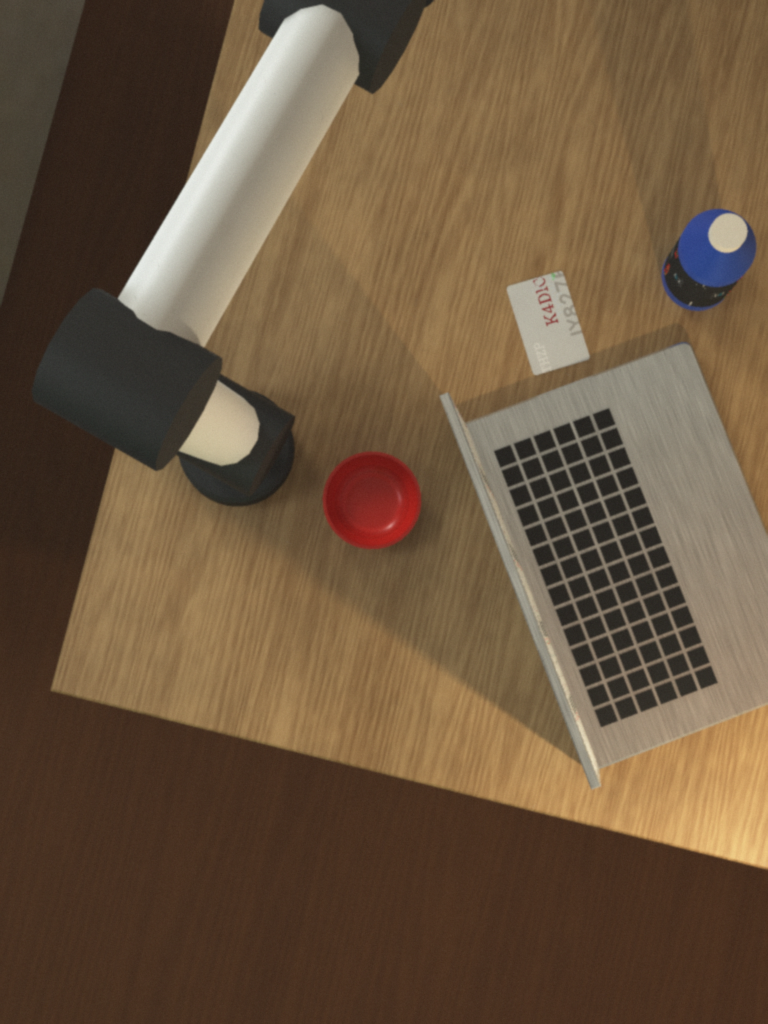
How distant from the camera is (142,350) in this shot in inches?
42.47

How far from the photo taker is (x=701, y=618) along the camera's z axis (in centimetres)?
165.4

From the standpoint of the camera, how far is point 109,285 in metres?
2.342

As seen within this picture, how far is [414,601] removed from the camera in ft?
5.468

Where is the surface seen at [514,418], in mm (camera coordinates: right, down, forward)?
(117, -84, 1674)

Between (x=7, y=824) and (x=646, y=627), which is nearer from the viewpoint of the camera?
(x=646, y=627)

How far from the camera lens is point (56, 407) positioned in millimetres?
1098

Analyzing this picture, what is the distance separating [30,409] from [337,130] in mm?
760

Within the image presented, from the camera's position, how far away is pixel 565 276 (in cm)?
170.1

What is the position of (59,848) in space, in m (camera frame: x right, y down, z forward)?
(-0.394, 0.409, 2.262)

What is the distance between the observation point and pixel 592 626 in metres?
1.652

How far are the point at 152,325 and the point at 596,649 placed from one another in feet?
2.241

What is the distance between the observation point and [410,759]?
1651mm

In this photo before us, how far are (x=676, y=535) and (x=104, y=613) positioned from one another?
0.515 metres

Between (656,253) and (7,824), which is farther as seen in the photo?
(7,824)

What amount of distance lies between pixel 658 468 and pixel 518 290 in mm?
207

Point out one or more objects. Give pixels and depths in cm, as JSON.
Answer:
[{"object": "bowl", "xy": [371, 500], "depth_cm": 167.3}, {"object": "bottle", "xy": [708, 259], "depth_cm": 157.4}]
